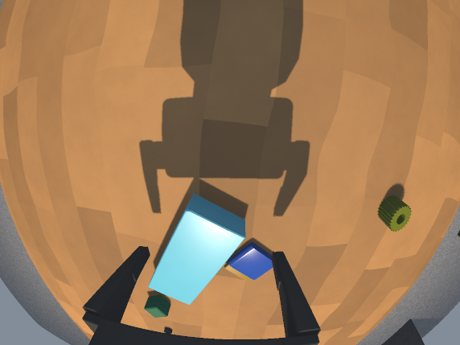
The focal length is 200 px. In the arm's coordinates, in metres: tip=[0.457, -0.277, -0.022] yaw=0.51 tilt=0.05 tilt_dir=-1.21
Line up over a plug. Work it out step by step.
Plug: pixel (250, 262)
Where the gripper would land: (209, 248)
Offset right in the picture ~ 0.035 m
Offset up in the picture ~ -0.032 m
Picture right, in the arm's axes = (cos(yaw), sin(yaw)) = (cos(0.51), sin(0.51)) = (0.873, 0.488)
Picture up, in the arm's axes = (-sin(yaw), cos(yaw)) = (-0.488, 0.873)
Move = offset right * picture right + offset up * picture up = 0.035 * (0.873, 0.488) + (-0.032) * (-0.488, 0.873) = (0.046, -0.011) m
New position = tip + move = (0.457, -0.277) + (0.046, -0.011) = (0.503, -0.288) m
Distance to move = sqrt(0.046**2 + (-0.011)**2) = 0.047 m
Lined up already (within 0.02 m)? 0.047 >= 0.02, so no
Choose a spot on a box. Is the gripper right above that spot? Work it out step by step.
Box: pixel (197, 249)
Where the gripper would land: (209, 248)
Offset right in the picture ~ -0.009 m
Offset up in the picture ~ -0.002 m
Picture right, in the arm's axes = (cos(yaw), sin(yaw)) = (cos(0.51), sin(0.51)) = (0.873, 0.488)
Picture up, in the arm's axes = (-sin(yaw), cos(yaw)) = (-0.488, 0.873)
Move = offset right * picture right + offset up * picture up = -0.009 * (0.873, 0.488) + (-0.002) * (-0.488, 0.873) = (-0.007, -0.006) m
New position = tip + move = (0.457, -0.277) + (-0.007, -0.006) = (0.450, -0.283) m
Distance to move = sqrt((-0.007)**2 + (-0.006)**2) = 0.009 m
Lined up (within 0.02 m)? 0.009 < 0.02, so yes
